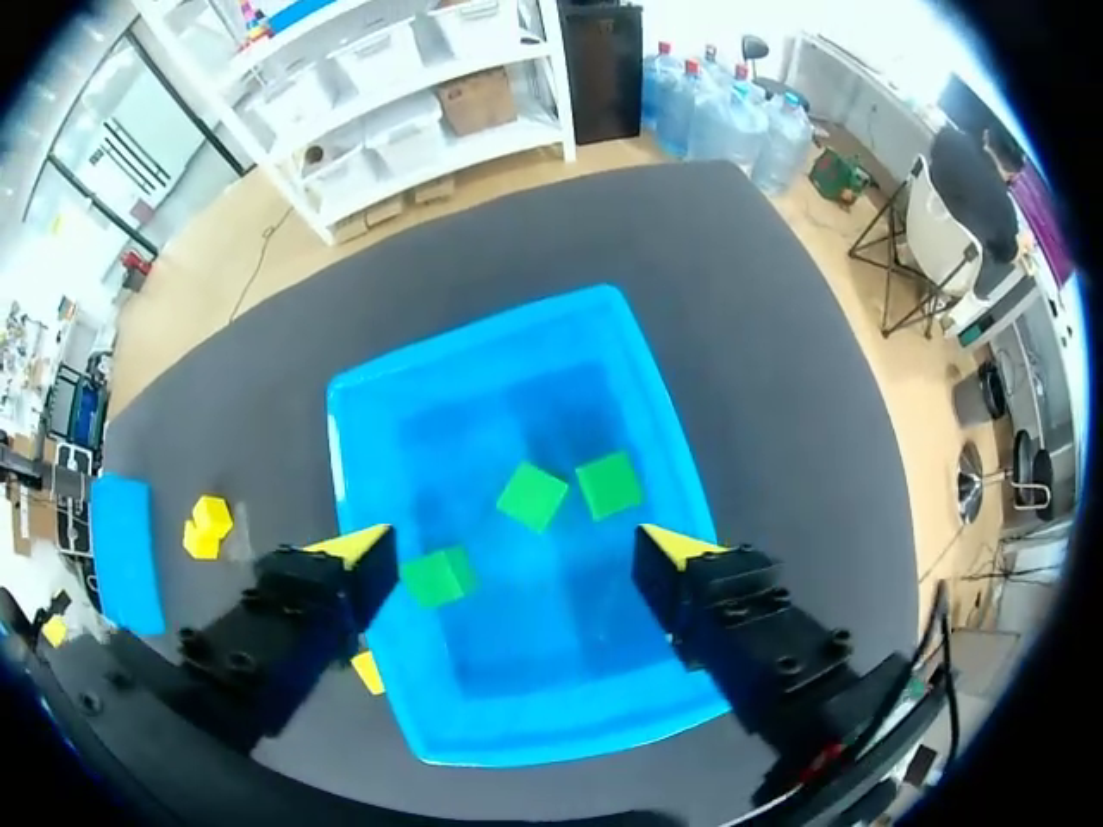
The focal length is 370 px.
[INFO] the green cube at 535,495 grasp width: 2.8 cm
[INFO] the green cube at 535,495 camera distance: 18.9 cm
